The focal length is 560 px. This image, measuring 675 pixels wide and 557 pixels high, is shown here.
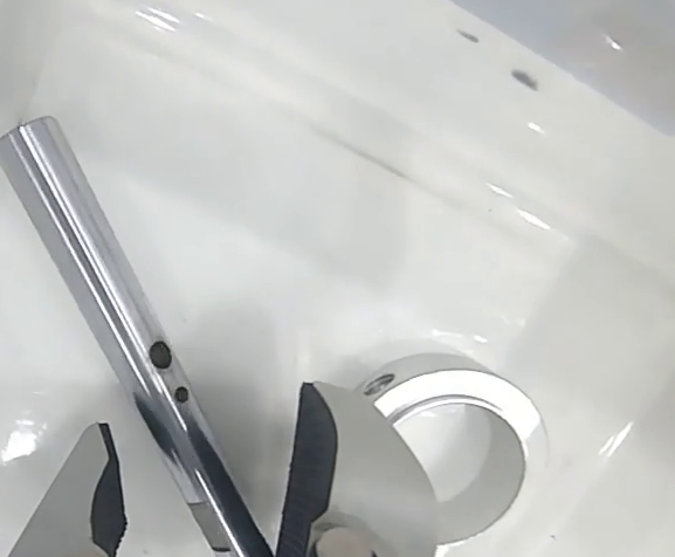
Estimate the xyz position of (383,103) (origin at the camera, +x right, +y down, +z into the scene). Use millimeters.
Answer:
(9, -35, 132)

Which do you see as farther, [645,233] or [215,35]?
[645,233]

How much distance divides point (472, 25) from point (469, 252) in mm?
47

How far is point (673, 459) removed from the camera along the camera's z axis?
6.40 inches

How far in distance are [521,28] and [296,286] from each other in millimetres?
72

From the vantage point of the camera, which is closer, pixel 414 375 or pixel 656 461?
pixel 414 375

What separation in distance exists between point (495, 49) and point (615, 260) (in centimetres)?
5.6

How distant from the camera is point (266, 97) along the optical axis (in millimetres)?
127

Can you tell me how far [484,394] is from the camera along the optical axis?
0.132 m

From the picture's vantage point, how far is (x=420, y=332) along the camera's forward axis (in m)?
0.142

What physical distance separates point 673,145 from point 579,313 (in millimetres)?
42

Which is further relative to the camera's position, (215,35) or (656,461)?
(656,461)

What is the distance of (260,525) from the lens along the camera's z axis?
139 millimetres

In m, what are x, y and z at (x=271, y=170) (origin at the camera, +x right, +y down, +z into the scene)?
(-0.015, -0.022, 0.129)

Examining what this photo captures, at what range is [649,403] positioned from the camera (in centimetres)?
15.8

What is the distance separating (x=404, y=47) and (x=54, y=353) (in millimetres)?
103

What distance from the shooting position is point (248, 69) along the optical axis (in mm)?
125

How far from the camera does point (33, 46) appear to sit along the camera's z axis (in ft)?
0.377

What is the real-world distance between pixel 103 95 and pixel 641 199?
0.404ft

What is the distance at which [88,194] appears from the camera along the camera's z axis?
0.117 meters

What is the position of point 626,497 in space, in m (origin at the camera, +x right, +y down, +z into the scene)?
(0.080, 0.062, 0.162)
